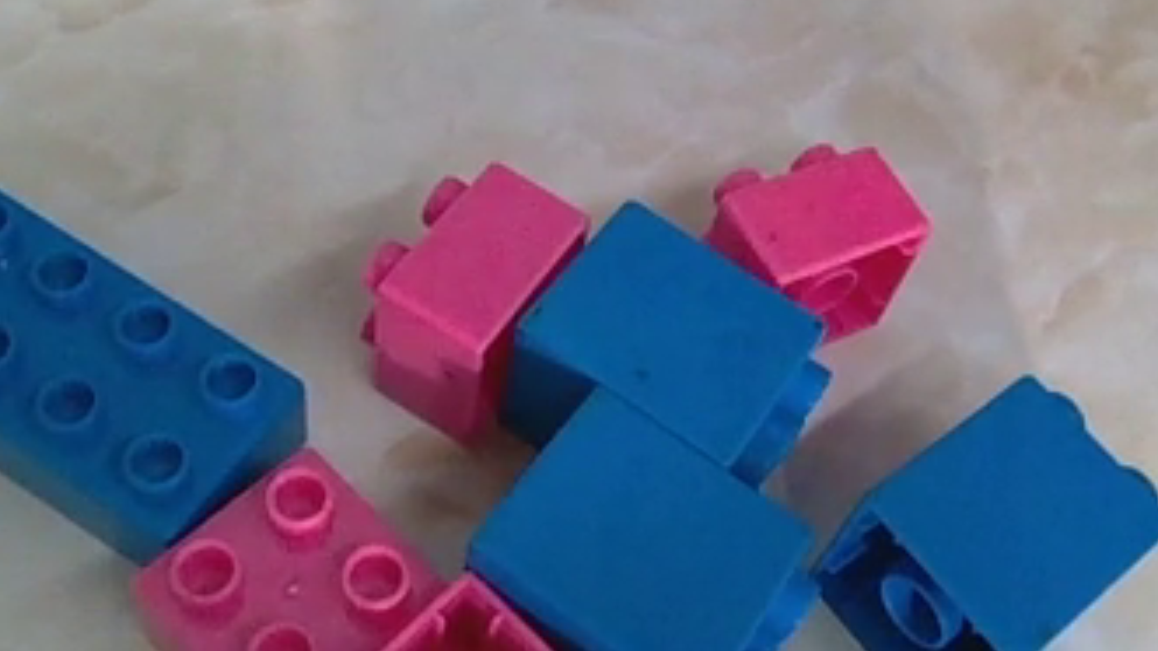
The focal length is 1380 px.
Does the blue block near (x=5, y=330) lie within pixel columns 0 to width / 2? Return JSON. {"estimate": "yes"}
Say the blue brick near (x=984, y=547) is blown leftward. Does it drift toward the middle or the edge of the image? Return JSON. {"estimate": "the middle"}
Should someone behind the camera, looking the same way, grab the blue brick near (x=984, y=547) with their left or right hand if they want to reach across their body? Return JSON. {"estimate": "left"}
Treated as a south-up map, would the blue brick near (x=984, y=547) lie to the south of the blue block near (x=5, y=330)? Return JSON. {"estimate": "no"}
